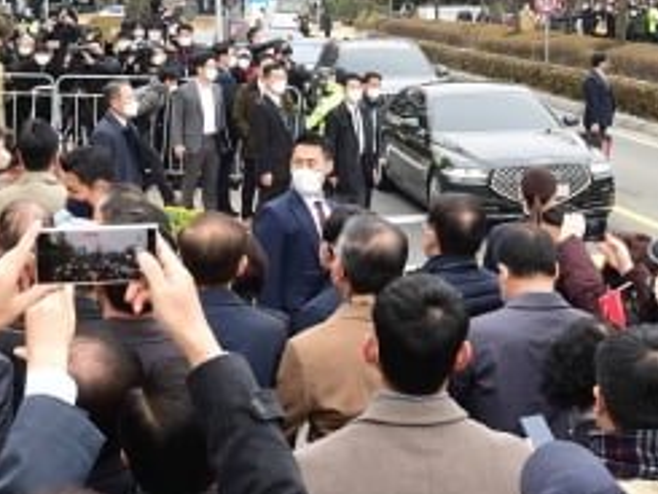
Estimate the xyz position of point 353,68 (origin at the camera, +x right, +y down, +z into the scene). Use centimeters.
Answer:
(36, -268, 2552)

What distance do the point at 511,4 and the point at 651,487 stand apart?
186 feet

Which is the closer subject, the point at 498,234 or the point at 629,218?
the point at 498,234

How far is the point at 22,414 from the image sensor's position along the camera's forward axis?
3.12 meters

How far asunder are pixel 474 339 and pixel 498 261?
62cm

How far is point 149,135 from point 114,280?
16.5 m

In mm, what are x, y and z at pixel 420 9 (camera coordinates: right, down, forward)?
(4116, -10721, 76633)

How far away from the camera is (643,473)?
4179mm

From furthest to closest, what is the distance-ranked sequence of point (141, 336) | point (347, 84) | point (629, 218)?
1. point (629, 218)
2. point (347, 84)
3. point (141, 336)

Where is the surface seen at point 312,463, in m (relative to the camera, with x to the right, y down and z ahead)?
(-0.04, 0.51, 4.07)

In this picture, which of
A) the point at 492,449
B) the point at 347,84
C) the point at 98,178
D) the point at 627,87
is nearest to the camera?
the point at 492,449

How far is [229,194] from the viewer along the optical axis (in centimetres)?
1892

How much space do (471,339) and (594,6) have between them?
47.7m

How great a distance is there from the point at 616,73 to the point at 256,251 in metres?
30.8

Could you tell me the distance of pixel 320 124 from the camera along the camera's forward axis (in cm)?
1638

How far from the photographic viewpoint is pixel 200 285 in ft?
19.2

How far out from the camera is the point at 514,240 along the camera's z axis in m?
6.06

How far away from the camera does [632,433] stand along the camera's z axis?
421 cm

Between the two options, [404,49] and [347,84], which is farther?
[404,49]

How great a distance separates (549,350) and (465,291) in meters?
1.51

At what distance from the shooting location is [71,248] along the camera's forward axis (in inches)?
117

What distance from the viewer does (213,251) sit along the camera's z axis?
580 centimetres
